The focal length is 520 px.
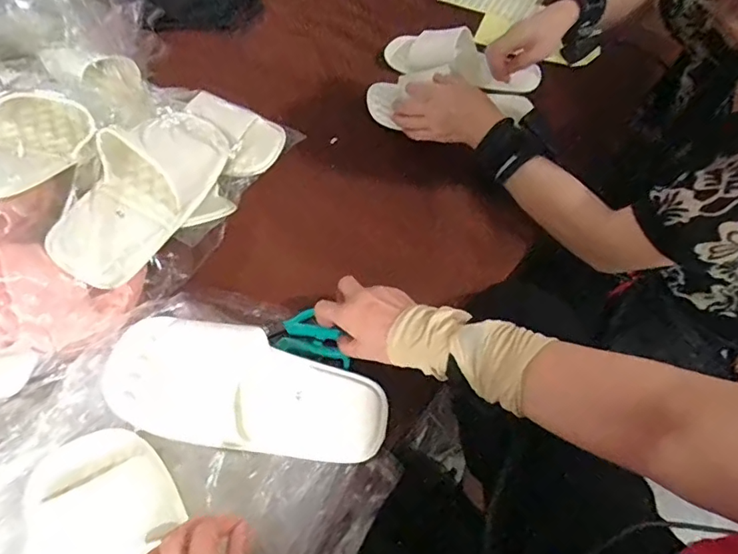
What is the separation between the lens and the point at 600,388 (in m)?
0.39

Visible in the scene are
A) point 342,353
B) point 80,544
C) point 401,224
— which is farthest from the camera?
point 401,224

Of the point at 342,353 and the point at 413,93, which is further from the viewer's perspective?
the point at 413,93

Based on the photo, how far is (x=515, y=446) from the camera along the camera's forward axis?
678 millimetres

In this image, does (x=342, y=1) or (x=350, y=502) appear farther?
(x=342, y=1)

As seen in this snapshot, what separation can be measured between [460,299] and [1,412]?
50.9cm

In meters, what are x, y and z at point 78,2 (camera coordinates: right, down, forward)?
(-0.417, -0.393, 0.748)

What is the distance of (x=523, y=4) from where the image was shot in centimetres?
98.7

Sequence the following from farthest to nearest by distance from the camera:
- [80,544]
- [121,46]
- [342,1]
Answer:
[342,1] > [121,46] > [80,544]

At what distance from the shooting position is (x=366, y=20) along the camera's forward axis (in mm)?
936

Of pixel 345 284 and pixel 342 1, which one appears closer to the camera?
pixel 345 284

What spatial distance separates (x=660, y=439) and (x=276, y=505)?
323mm

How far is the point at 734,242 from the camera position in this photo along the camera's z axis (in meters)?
0.56

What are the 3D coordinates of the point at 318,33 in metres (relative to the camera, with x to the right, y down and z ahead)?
(-0.089, -0.425, 0.912)

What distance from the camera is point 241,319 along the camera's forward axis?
0.59 metres

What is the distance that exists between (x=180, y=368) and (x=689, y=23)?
82.1 cm

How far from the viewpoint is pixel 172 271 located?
620mm

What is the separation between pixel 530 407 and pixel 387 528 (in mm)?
422

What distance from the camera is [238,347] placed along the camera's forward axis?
0.52m

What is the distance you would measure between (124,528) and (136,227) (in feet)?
0.96

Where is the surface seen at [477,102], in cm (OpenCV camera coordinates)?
(14.4, -23.1, 69.1)

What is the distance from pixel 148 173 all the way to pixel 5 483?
0.34 metres

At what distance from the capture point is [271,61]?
2.922ft
